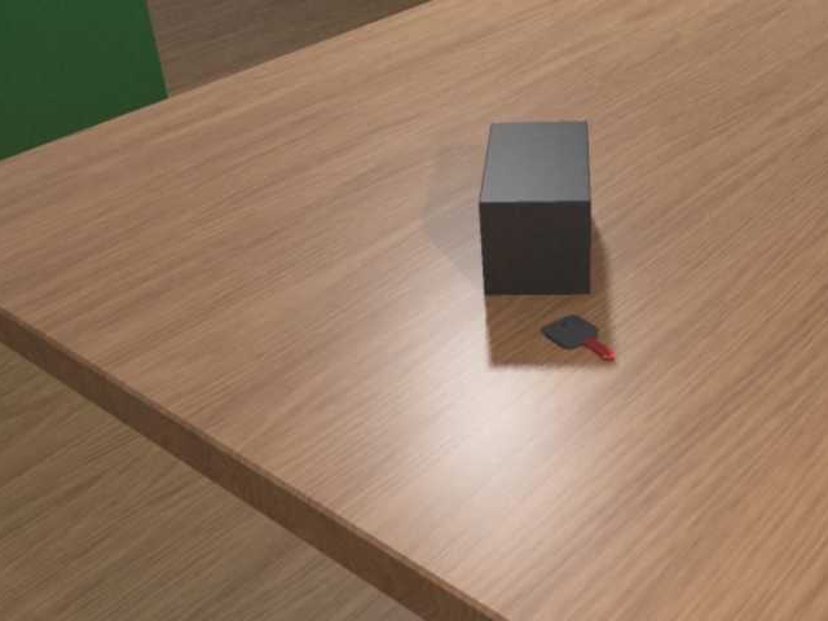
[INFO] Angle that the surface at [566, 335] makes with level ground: 1°
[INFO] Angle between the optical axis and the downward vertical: 58°
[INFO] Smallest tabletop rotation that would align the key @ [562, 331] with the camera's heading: 30°
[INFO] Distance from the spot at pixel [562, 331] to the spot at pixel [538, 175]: 89 mm
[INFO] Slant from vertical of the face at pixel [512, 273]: 0°
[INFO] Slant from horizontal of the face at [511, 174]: 0°
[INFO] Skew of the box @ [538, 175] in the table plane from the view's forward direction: 10°
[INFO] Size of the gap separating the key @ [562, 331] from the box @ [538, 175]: 24 mm
